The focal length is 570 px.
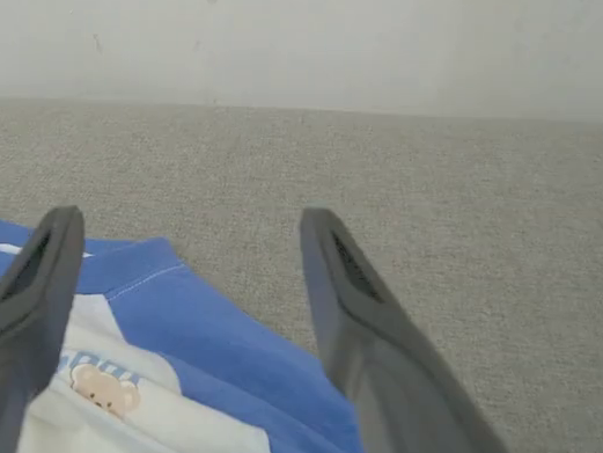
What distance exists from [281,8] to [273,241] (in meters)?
0.29

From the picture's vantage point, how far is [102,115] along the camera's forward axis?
42.9 cm

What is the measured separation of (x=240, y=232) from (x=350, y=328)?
23.8 centimetres

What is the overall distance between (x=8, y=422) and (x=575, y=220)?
0.35m

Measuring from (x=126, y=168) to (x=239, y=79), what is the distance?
0.24 meters

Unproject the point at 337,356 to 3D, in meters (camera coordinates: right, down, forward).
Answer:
(0.005, 0.020, 0.094)

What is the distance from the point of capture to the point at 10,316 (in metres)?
0.08

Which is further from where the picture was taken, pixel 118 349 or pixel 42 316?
pixel 118 349

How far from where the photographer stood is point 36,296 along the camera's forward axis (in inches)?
3.20

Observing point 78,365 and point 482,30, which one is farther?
point 482,30

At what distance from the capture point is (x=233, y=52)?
552 mm

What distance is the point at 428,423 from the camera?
0.255 feet

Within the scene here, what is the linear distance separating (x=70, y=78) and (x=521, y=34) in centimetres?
44.9

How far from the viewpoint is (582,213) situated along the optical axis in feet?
1.20

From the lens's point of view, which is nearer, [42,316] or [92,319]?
[42,316]

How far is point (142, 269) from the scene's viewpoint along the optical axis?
27.3 centimetres

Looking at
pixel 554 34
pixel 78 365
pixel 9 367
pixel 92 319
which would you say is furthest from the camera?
pixel 554 34

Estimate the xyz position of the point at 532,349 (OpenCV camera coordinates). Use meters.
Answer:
(0.100, 0.053, 0.284)

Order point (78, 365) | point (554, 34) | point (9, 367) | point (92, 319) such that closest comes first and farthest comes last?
point (9, 367) < point (78, 365) < point (92, 319) < point (554, 34)

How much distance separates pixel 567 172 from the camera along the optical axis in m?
0.40

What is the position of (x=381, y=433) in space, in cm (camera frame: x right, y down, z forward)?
(1.0, 2.6, 8.1)

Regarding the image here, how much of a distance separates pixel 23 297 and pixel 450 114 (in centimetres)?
55.5

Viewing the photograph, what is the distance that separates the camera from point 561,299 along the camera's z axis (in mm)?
309
